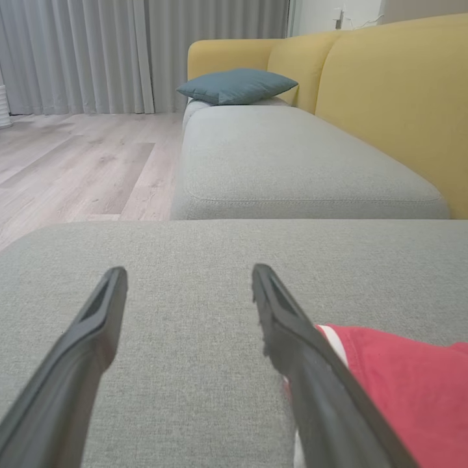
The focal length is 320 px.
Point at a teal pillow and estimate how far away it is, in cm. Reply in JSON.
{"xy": [238, 86], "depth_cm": 155.8}
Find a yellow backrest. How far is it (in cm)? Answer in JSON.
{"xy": [466, 91], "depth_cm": 62.5}
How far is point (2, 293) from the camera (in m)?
0.333
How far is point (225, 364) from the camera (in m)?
0.239
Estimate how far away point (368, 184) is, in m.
0.632
